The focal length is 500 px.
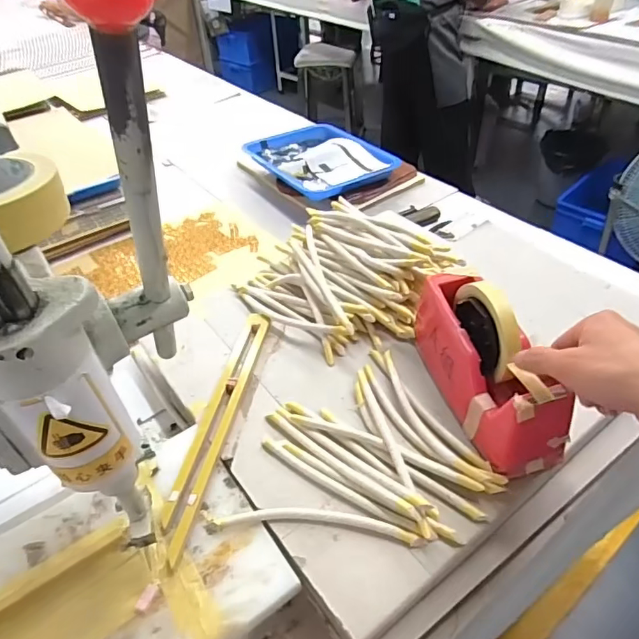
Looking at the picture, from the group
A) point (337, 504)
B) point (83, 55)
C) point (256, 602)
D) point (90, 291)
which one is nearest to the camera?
point (90, 291)

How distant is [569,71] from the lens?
5.399 ft

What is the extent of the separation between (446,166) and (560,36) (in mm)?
569

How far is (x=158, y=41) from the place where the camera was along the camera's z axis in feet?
7.298

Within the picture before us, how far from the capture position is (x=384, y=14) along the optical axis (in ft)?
5.508

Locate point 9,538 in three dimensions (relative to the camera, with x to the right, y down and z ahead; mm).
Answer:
(-277, 196, 447)

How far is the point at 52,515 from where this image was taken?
18.19 inches

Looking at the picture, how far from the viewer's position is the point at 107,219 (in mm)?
902

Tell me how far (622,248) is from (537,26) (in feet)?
2.544

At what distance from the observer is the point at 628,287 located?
0.679 metres

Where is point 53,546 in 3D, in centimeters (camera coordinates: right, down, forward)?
(-23.7, 20.2, 44.5)

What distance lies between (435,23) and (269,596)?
1762 mm

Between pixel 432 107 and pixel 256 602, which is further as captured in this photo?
pixel 432 107

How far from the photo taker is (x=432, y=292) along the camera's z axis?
527 mm

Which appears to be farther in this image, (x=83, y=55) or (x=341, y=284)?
(x=83, y=55)

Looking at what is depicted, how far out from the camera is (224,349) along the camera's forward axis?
61.2cm

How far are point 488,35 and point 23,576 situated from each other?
1.959 metres

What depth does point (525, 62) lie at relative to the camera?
5.641ft

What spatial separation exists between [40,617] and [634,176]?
158.6 cm

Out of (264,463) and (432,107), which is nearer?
(264,463)

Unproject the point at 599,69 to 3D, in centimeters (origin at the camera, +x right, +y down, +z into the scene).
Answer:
(87.6, -78.2, 156.6)

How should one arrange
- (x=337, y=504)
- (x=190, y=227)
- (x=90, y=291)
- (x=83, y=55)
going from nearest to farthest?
(x=90, y=291) → (x=337, y=504) → (x=190, y=227) → (x=83, y=55)

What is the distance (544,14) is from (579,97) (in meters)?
0.921
